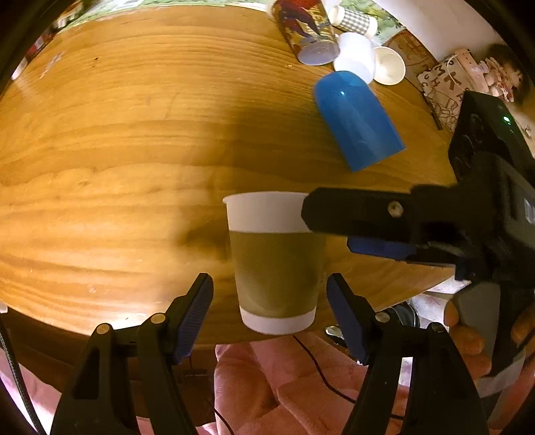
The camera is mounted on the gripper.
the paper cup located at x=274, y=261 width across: 54 mm
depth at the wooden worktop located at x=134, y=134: 133 mm
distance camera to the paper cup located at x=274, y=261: 104 mm
